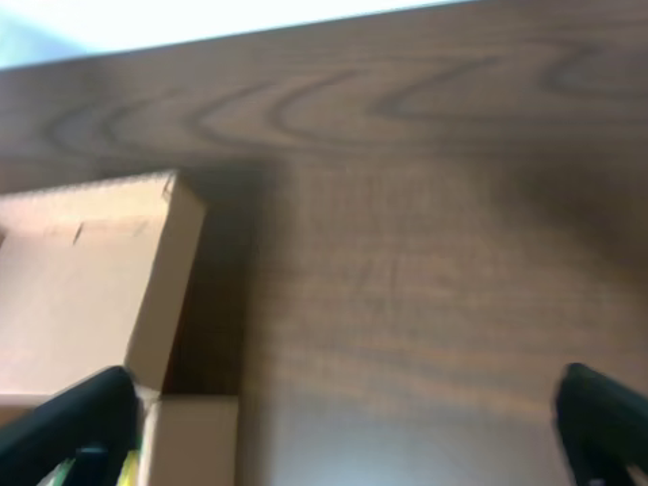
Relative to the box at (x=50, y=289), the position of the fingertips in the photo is lower.
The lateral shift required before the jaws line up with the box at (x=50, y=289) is 0.206 metres left.
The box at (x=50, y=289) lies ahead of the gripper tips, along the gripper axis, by 0.191 metres.
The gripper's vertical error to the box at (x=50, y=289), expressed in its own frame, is 0.087 metres down.
